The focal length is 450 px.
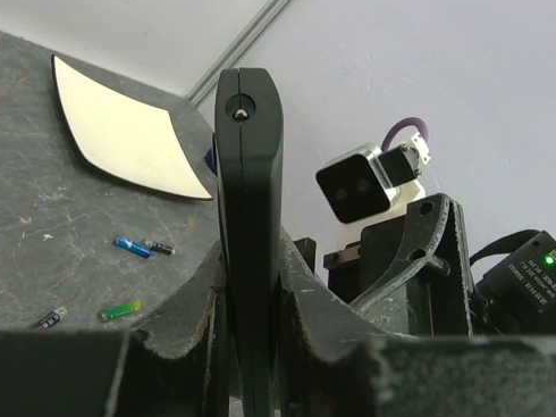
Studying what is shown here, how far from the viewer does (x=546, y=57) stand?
2.313 ft

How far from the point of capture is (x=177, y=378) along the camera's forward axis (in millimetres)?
51

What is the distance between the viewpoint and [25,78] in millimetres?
548

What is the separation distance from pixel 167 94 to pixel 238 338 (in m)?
0.832

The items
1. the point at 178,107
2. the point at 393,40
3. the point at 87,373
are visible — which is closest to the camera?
the point at 87,373

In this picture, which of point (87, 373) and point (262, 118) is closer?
point (87, 373)

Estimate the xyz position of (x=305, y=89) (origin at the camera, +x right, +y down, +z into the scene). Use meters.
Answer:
(0.055, -0.239, 0.887)

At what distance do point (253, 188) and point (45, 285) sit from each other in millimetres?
353

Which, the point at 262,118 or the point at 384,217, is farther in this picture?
the point at 384,217

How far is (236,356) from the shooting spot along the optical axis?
123mm

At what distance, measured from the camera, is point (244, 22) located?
0.907 m

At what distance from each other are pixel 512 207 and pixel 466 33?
0.996ft

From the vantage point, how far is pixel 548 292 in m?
0.252

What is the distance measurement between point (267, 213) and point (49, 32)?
0.723 meters

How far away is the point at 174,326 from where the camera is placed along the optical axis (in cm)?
8.0

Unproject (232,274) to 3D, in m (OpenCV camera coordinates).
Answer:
(-0.010, 0.014, 0.098)

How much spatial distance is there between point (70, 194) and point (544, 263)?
43.2 centimetres

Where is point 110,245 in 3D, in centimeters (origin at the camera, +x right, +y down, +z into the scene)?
(-17.6, 3.9, 46.1)

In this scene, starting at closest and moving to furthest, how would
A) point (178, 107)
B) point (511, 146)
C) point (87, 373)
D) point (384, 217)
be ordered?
point (87, 373), point (384, 217), point (511, 146), point (178, 107)

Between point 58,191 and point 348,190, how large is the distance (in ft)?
1.052

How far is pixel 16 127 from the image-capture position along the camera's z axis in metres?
0.474

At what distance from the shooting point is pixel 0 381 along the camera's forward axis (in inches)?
1.22
